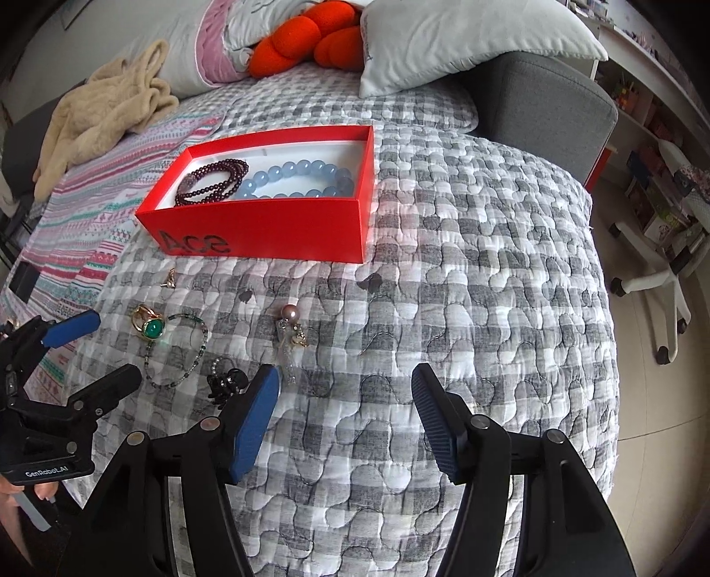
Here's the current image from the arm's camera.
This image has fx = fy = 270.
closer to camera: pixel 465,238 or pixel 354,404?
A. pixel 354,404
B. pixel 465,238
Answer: A.
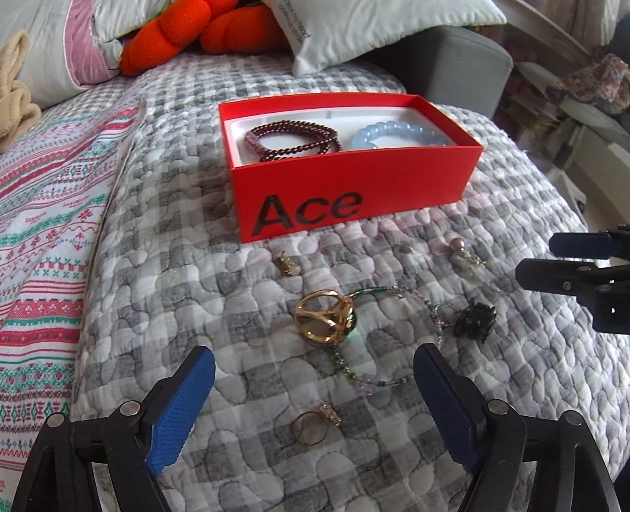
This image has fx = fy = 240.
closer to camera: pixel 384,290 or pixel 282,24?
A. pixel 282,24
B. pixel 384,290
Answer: B.
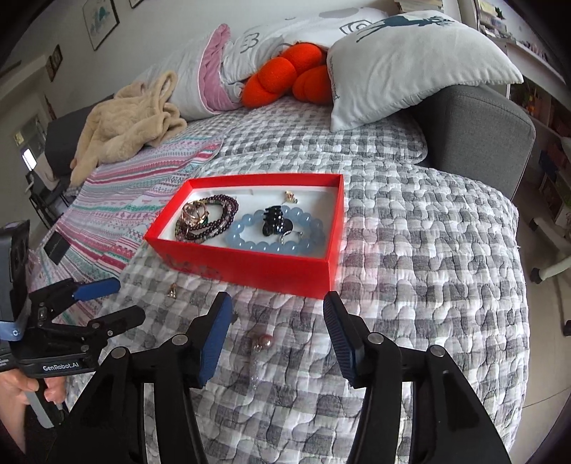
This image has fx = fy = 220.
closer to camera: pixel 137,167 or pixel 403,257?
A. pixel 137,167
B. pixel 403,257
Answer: B.
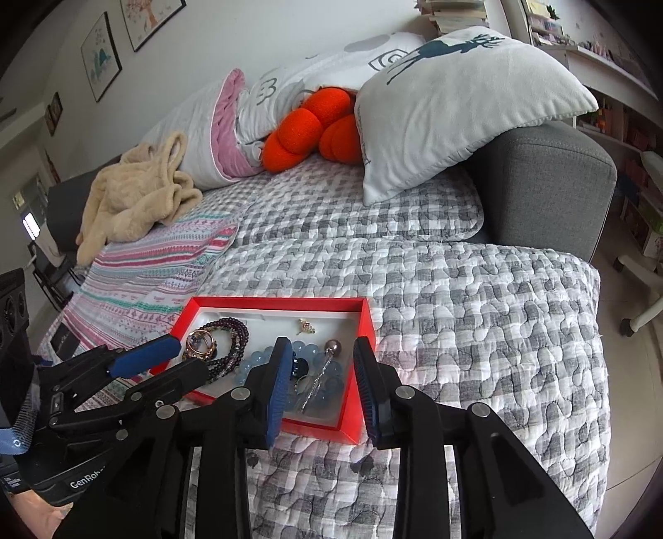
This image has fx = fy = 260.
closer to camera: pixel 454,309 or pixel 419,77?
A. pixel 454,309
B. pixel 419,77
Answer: A.
